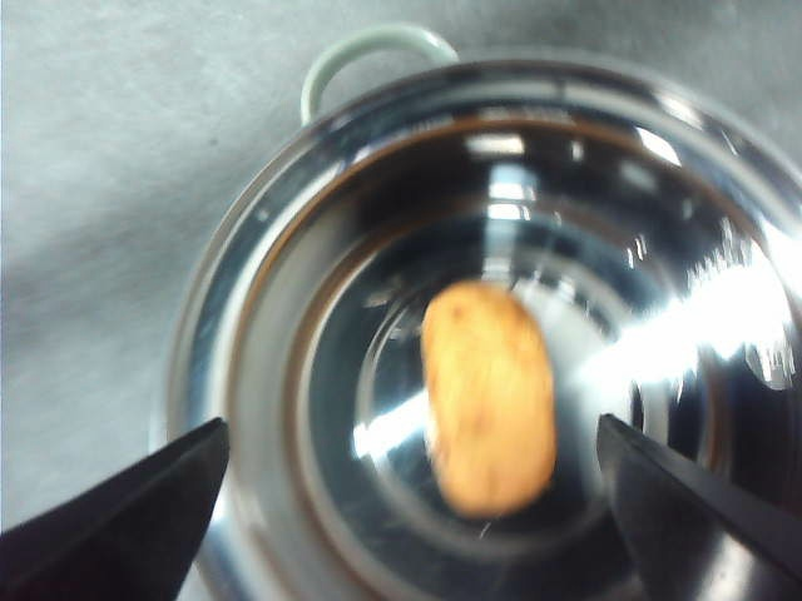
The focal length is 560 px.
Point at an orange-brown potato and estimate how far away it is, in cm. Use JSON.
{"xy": [489, 398], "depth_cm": 21.8}
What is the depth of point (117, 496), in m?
0.09
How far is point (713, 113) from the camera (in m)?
0.18
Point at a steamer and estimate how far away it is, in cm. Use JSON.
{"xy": [287, 313], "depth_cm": 22.8}
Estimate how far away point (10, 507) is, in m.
0.32
